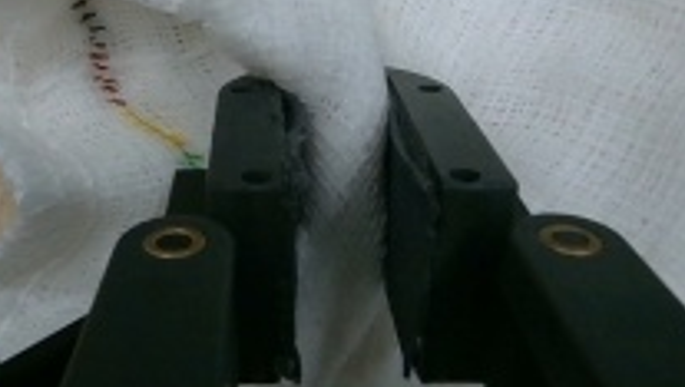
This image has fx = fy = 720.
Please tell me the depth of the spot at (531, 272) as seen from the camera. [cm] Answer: 6.9 cm
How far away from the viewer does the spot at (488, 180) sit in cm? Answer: 7.6 cm
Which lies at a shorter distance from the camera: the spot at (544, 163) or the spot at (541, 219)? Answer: the spot at (541, 219)
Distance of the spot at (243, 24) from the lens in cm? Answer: 8.9 cm
